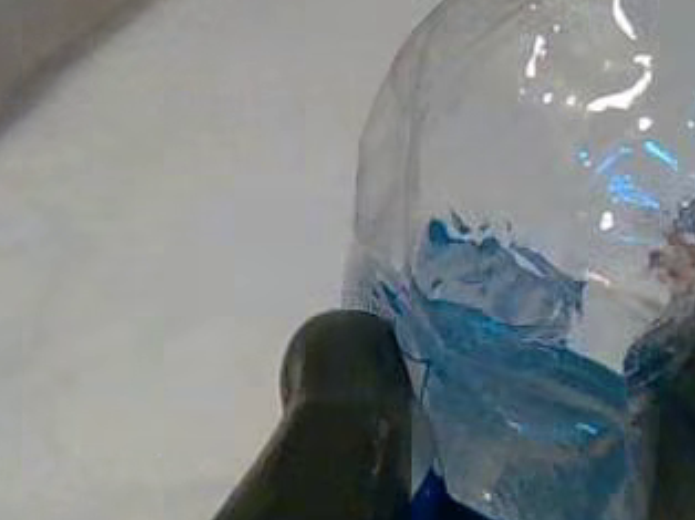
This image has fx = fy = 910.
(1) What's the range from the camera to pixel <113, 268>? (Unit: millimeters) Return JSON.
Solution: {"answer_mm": 469}
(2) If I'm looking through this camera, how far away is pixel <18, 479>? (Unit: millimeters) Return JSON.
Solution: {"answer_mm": 338}
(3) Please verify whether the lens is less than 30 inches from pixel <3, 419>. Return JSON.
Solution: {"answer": true}
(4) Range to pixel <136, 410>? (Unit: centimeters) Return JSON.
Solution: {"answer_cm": 36.8}
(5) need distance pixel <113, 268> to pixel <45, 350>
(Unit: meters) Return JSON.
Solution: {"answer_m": 0.072}
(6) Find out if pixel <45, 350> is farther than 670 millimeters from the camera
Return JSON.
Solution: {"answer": false}
